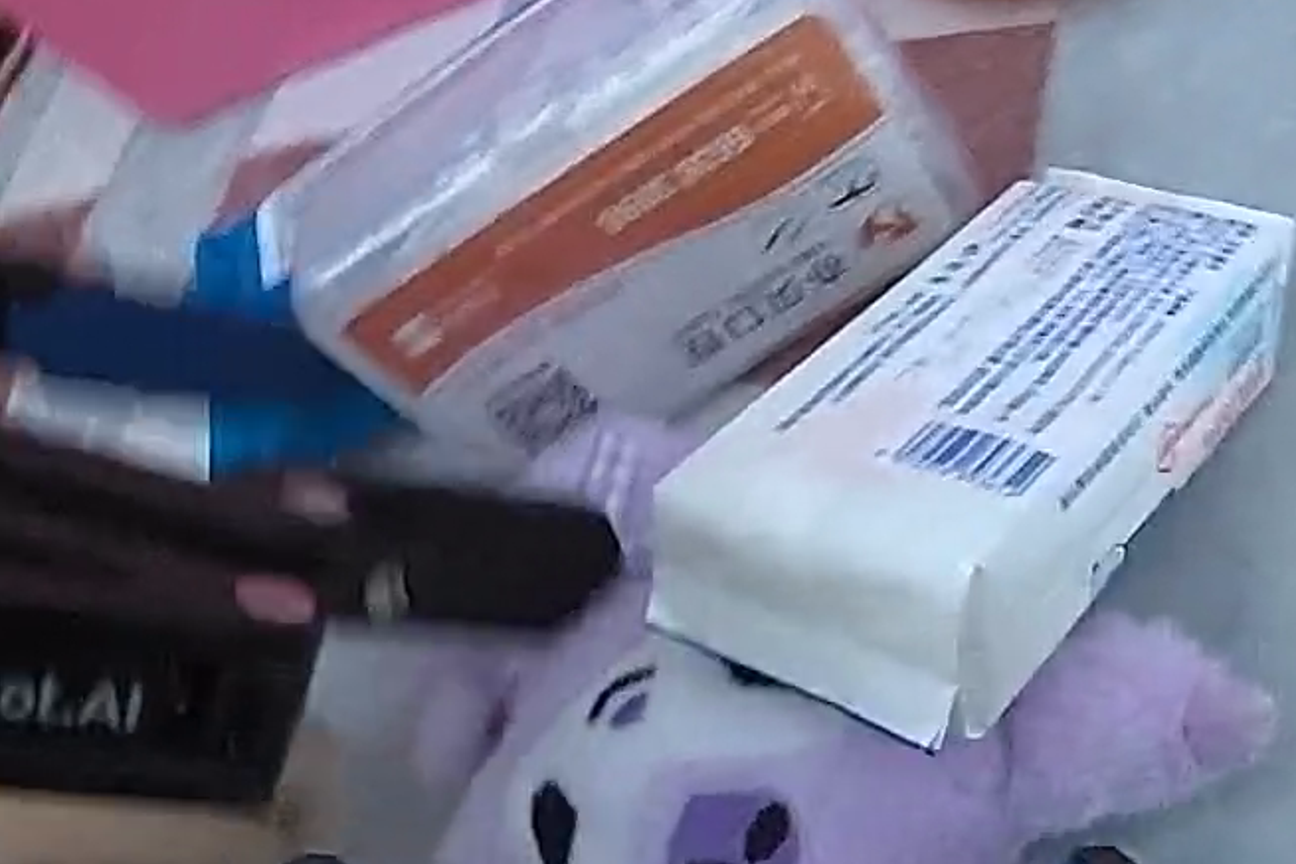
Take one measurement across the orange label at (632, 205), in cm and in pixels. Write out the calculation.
Physical size ≈ 7.8 cm
Edges: (380, 366), (855, 64)
Apparent size = sqrt((855 - 380)^2 + (366 - 64)^2) = 563 px
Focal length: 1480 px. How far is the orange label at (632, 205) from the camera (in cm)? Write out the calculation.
Distance = focal length * physical size / apparent size = 1480 * 7.8 / 563 = 20.5 cm
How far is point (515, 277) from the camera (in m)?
0.20
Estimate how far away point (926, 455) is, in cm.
15.0
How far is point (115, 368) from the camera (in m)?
0.20
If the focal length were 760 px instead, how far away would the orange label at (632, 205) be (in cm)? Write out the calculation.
Distance = focal length * physical size / apparent size = 760 * 7.8 / 563 = 10.5 cm
